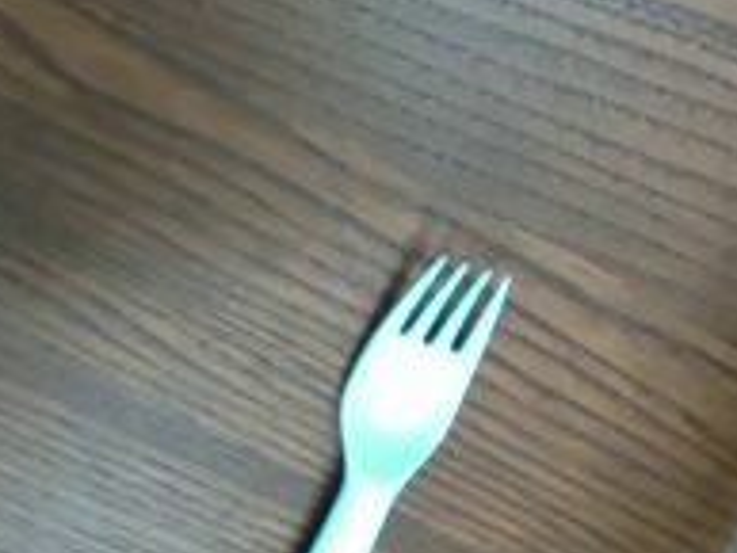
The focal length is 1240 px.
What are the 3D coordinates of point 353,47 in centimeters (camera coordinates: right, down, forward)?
(-0.4, -4.6, 25.1)

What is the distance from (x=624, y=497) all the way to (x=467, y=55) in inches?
4.48

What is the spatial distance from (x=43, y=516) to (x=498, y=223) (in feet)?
0.397

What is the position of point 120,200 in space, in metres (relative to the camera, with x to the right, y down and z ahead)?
(-0.052, -0.016, 0.255)

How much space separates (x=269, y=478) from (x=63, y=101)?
9.7 cm

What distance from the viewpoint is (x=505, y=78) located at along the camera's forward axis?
0.846 ft

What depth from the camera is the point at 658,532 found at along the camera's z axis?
0.994 feet

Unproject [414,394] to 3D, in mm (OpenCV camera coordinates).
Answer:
(9, 26, 272)

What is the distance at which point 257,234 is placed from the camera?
26.2 centimetres

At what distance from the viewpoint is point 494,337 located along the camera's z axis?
0.278 meters

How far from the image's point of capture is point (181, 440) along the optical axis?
0.905ft

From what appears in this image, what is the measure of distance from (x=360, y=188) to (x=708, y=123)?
0.075 meters

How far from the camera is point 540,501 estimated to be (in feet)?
0.968

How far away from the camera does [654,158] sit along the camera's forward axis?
0.269 m

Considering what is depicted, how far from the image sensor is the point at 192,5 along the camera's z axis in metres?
0.243

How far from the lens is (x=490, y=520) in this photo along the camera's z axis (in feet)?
0.969
